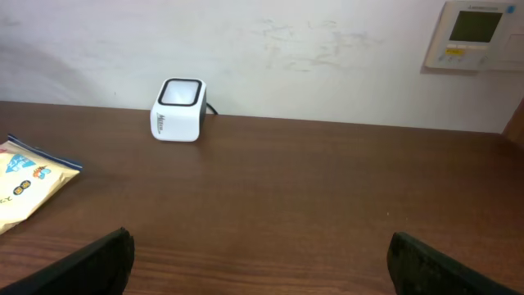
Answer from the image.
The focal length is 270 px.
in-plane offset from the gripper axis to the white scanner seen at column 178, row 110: Left by 0.15m and down by 0.07m.
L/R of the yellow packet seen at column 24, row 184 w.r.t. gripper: Left.
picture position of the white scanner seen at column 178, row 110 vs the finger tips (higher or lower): Higher.
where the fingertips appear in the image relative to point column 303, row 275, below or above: Above.
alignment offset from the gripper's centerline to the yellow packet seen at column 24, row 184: Left by 0.29m and down by 0.11m.
